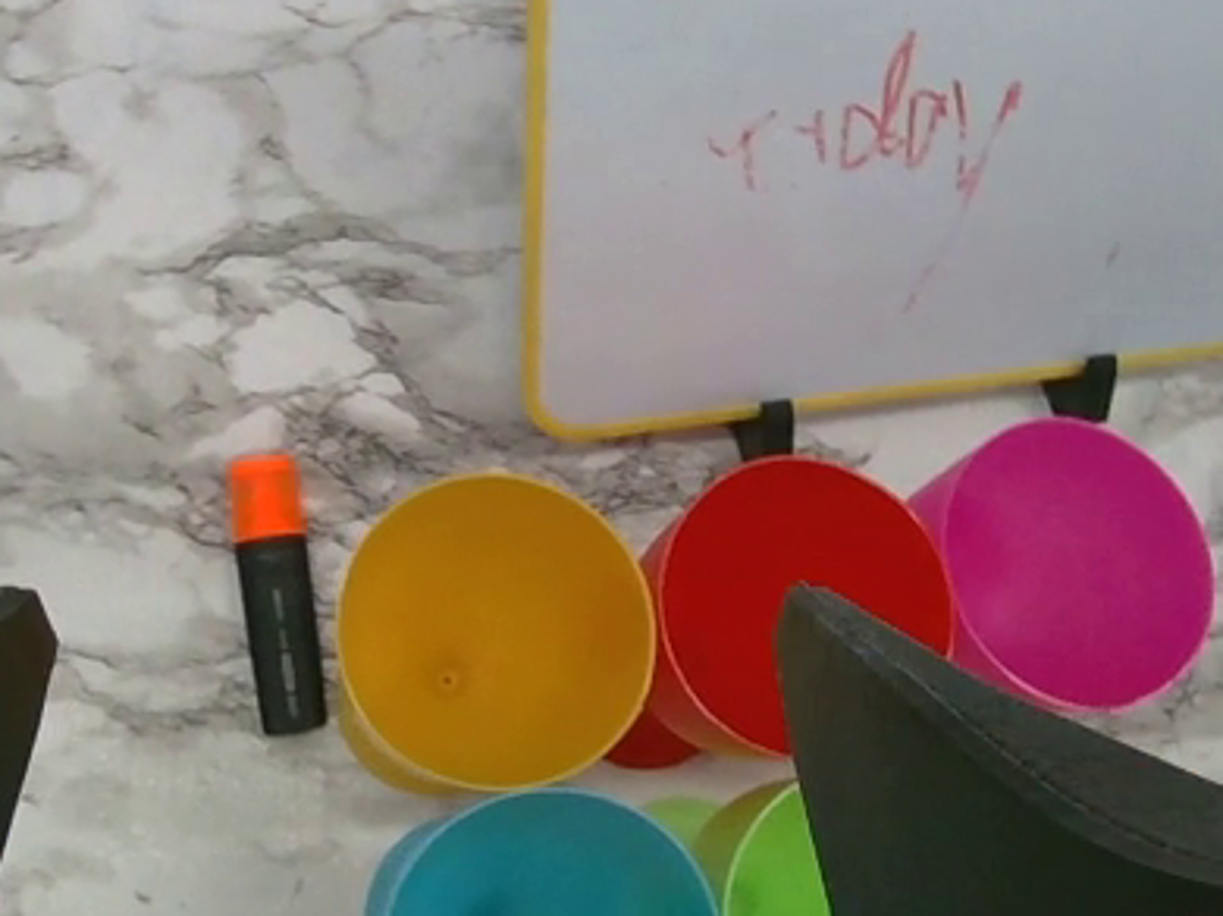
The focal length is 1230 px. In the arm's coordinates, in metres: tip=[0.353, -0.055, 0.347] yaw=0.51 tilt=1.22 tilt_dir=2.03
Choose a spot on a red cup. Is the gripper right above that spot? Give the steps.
Red cup: pixel (782, 522)
Spot straight below the gripper: (322, 805)
Error right in the image ≈ 0.127 m
Error up in the image ≈ 0.071 m
Image right, in the arm's axes = (cos(yaw), sin(yaw)) = (cos(0.51), sin(0.51)) = (0.873, 0.488)
Image up, in the arm's axes = (-sin(yaw), cos(yaw)) = (-0.488, 0.873)
Move = error right · image right + error up · image up = 0.127 · (0.873, 0.488) + 0.071 · (-0.488, 0.873) = (0.076, 0.124) m
Goal = tip + move = (0.353, -0.055) + (0.076, 0.124) = (0.429, 0.069) m
Length of the move = √(0.076² + 0.124²) = 0.145 m
Lined up (within 0.02 m)? 0.145 ≥ 0.02, so no
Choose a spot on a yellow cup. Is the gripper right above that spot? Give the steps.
Yellow cup: pixel (497, 613)
Spot straight below the gripper: (322, 805)
Error right in the image ≈ 0.050 m
Error up in the image ≈ 0.053 m
Image right, in the arm's axes = (cos(yaw), sin(yaw)) = (cos(0.51), sin(0.51)) = (0.873, 0.488)
Image up, in the arm's axes = (-sin(yaw), cos(yaw)) = (-0.488, 0.873)
Move = error right · image right + error up · image up = 0.050 · (0.873, 0.488) + 0.053 · (-0.488, 0.873) = (0.018, 0.071) m
Goal = tip + move = (0.353, -0.055) + (0.018, 0.071) = (0.371, 0.016) m
Length of the move = √(0.018² + 0.071²) = 0.073 m
Lined up (within 0.02 m)? 0.073 ≥ 0.02, so no
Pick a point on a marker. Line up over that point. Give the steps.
Marker: pixel (280, 607)
Spot straight below the gripper: (322, 805)
Error right in the image ≈ -0.019 m
Error up in the image ≈ 0.070 m
Image right, in the arm's axes = (cos(yaw), sin(yaw)) = (cos(0.51), sin(0.51)) = (0.873, 0.488)
Image up, in the arm's axes = (-sin(yaw), cos(yaw)) = (-0.488, 0.873)
Move = error right · image right + error up · image up = -0.019 · (0.873, 0.488) + 0.070 · (-0.488, 0.873) = (-0.051, 0.052) m
Goal = tip + move = (0.353, -0.055) + (-0.051, 0.052) = (0.302, -0.003) m
Length of the move = √((-0.051)² + 0.052²) = 0.073 m
Lined up before moving (within 0.02 m)? 0.073 ≥ 0.02, so no
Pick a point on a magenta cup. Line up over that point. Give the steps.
Magenta cup: pixel (1074, 550)
Spot straight below the gripper: (322, 805)
Error right in the image ≈ 0.232 m
Error up in the image ≈ 0.071 m
Image right, in the arm's axes = (cos(yaw), sin(yaw)) = (cos(0.51), sin(0.51)) = (0.873, 0.488)
Image up, in the arm's axes = (-sin(yaw), cos(yaw)) = (-0.488, 0.873)
Move = error right · image right + error up · image up = 0.232 · (0.873, 0.488) + 0.071 · (-0.488, 0.873) = (0.168, 0.175) m
Goal = tip + move = (0.353, -0.055) + (0.168, 0.175) = (0.521, 0.120) m
Length of the move = √(0.168² + 0.175²) = 0.243 m
Lined up before moving (within 0.02 m)? 0.243 ≥ 0.02, so no
